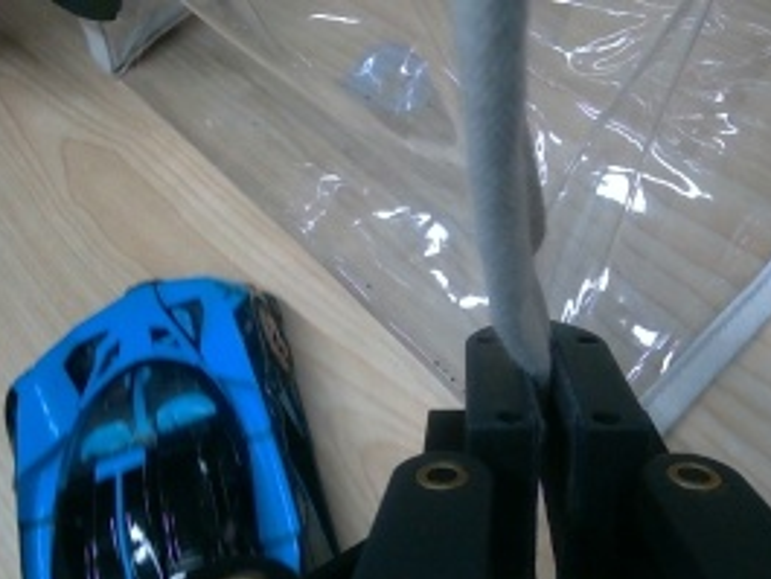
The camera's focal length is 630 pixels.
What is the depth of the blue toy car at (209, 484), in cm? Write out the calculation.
Physical size ≈ 6.9 cm
Opposite edges: (15, 493), (318, 480)
Size in the image = √((318 - 15)² + (493 - 480)²) = 303 px
Depth = focal length × physical size / size in the image = 630 × 6.9 / 303 = 14.3 cm
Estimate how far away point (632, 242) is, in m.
0.183
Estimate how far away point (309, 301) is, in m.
0.187
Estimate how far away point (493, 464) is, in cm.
8.0
